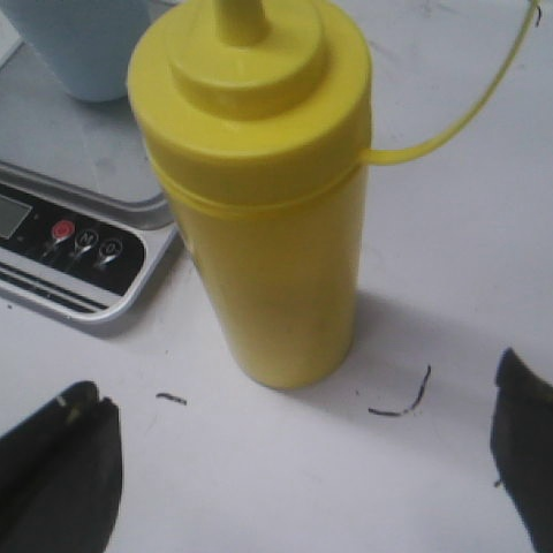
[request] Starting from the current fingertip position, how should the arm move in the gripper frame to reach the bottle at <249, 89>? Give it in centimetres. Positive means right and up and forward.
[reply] [-1.1, 6.3, 3.0]
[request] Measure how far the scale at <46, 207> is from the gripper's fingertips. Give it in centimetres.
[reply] 23.0
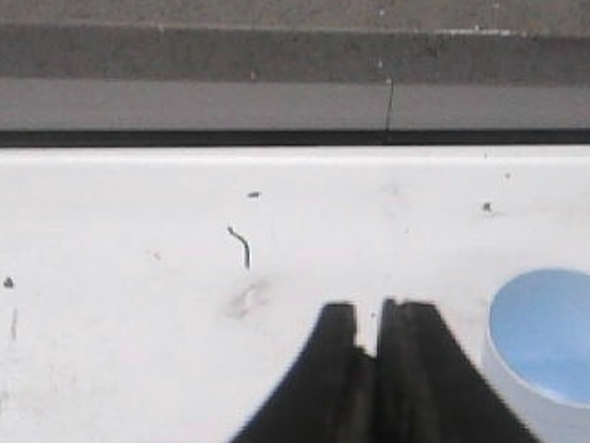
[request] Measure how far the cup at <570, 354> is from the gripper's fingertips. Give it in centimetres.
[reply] 34.4
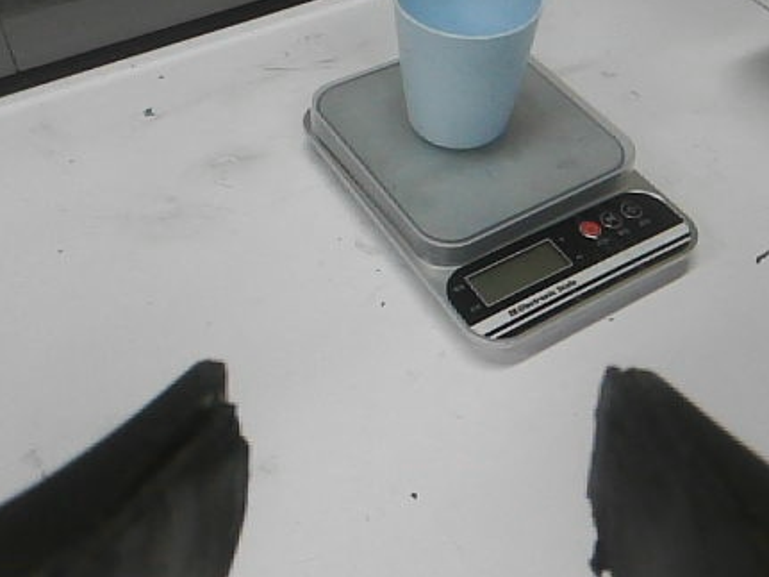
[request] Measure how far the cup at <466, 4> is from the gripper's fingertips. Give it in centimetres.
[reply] 38.0
